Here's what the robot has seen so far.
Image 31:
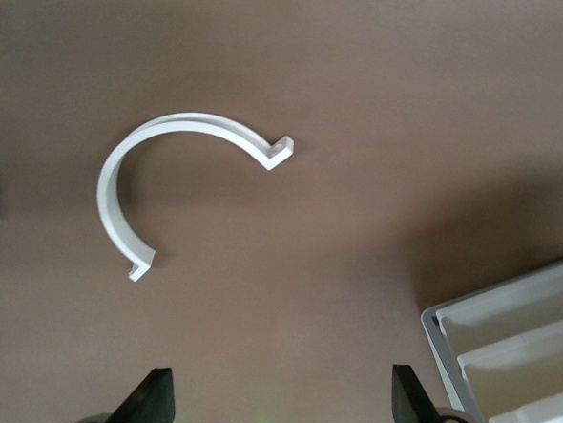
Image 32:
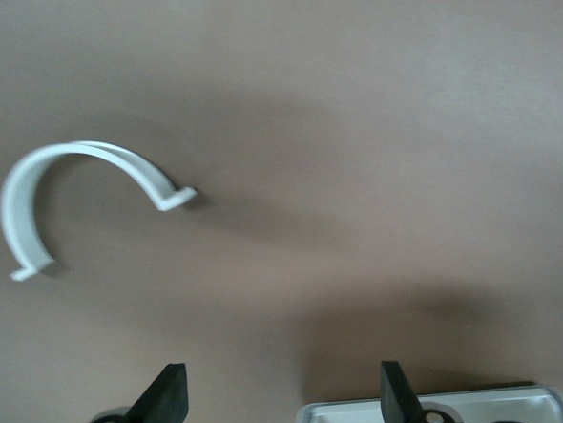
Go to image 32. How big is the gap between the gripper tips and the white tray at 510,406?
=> approx. 33.3cm
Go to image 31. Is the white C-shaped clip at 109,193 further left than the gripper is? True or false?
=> true
